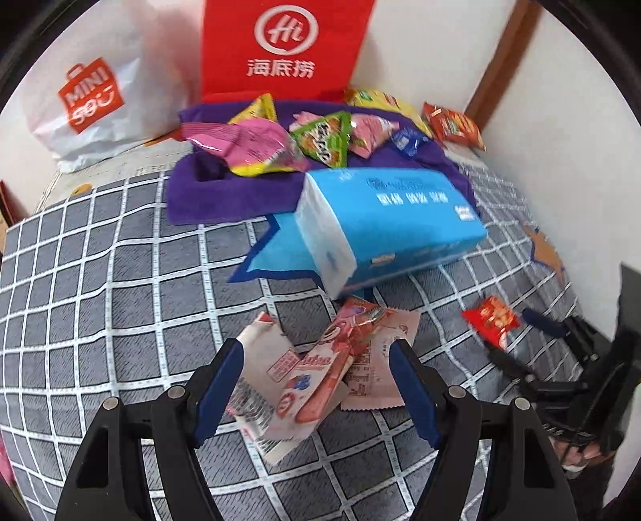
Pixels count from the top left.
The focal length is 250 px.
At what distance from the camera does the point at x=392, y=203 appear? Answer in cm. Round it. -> Approx. 17 cm
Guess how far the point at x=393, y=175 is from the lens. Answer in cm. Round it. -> Approx. 19 cm
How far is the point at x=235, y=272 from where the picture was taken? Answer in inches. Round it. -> Approx. 7 in
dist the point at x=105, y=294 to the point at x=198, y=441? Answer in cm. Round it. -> Approx. 16 cm
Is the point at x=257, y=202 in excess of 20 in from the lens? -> No
